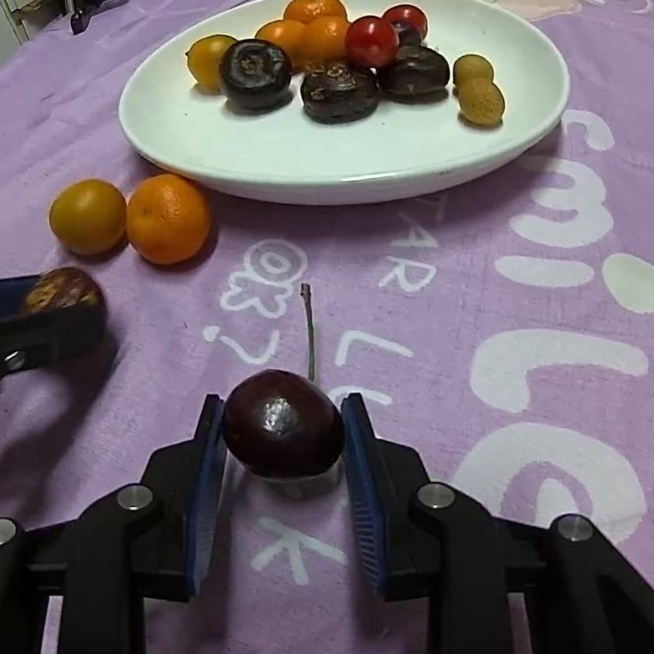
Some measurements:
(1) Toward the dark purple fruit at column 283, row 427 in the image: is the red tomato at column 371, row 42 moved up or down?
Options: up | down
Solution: down
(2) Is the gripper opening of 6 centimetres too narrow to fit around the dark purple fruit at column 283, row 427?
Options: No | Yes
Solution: No
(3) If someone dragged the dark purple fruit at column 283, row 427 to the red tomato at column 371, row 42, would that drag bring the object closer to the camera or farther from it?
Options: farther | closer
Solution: farther
